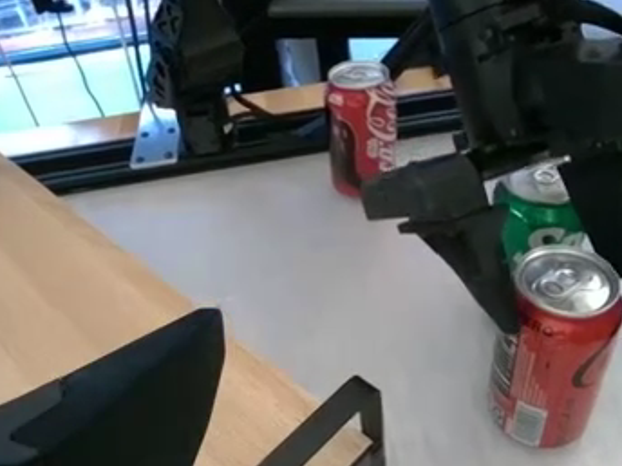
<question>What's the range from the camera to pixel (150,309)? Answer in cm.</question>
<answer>28.8 centimetres.</answer>
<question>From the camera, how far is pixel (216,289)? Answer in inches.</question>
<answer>19.9 inches.</answer>
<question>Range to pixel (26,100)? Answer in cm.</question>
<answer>230.9 centimetres.</answer>
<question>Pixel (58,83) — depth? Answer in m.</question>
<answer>2.472 metres.</answer>
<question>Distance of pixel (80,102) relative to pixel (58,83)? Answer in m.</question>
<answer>0.173 metres.</answer>
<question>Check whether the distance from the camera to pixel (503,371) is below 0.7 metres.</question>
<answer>Yes.</answer>
